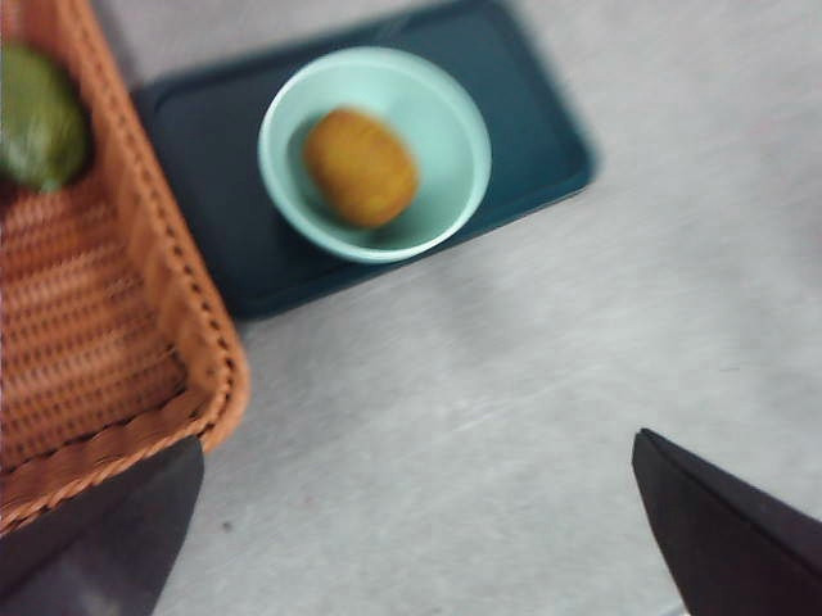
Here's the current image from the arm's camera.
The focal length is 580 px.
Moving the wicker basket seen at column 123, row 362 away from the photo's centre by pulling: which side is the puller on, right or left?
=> Left.
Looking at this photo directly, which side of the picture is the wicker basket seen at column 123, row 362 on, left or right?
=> Left.
